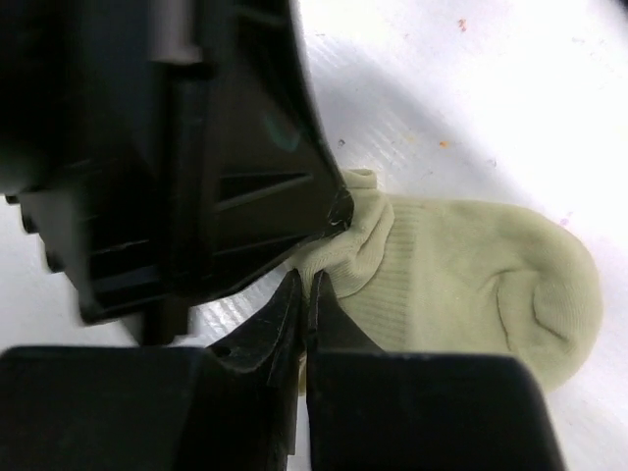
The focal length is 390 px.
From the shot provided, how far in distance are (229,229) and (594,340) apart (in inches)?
5.02

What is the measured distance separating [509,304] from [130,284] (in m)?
0.130

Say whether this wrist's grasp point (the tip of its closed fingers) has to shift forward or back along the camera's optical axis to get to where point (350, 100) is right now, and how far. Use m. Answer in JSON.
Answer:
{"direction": "forward", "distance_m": 0.022}

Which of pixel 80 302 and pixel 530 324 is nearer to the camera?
pixel 80 302

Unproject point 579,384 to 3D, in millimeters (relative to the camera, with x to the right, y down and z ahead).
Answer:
(99, 58, 146)

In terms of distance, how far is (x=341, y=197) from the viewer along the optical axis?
14.2cm

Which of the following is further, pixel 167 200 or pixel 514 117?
pixel 514 117

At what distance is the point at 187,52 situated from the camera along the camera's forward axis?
61 mm

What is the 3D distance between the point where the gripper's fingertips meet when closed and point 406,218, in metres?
0.047

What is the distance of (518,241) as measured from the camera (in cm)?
14.3

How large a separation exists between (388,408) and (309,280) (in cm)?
10.3

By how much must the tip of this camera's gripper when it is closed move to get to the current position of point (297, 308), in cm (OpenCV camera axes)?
(-0.1, 0.2, -4.3)

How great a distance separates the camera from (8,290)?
17.3 cm

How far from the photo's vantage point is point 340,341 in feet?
0.267

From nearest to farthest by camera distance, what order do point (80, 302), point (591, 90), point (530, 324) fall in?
point (80, 302), point (530, 324), point (591, 90)

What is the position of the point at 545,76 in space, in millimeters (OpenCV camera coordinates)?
(96, -68, 164)

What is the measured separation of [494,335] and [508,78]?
10.8 cm

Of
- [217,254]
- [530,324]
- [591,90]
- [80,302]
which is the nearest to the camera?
[80,302]

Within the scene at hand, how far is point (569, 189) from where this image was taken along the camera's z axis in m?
0.157

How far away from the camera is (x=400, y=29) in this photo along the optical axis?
0.173 meters

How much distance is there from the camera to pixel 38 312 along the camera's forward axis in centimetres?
17.1

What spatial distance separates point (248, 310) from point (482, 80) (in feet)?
0.462

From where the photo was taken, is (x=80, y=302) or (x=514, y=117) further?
(x=514, y=117)

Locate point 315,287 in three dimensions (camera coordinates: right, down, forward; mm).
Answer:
(-2, 17, 124)

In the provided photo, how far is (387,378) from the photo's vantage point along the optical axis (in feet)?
0.106

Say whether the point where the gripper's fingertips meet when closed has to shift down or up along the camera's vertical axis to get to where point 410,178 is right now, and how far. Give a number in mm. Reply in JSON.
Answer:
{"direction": "up", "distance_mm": 42}

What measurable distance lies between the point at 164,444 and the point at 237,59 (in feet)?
0.261
